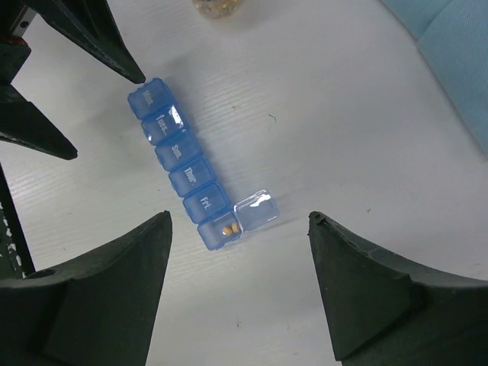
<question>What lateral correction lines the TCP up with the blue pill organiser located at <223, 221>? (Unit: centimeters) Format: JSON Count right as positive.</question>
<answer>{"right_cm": -1.7}</answer>
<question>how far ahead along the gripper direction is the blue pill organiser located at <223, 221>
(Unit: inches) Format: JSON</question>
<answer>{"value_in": 2.6}</answer>
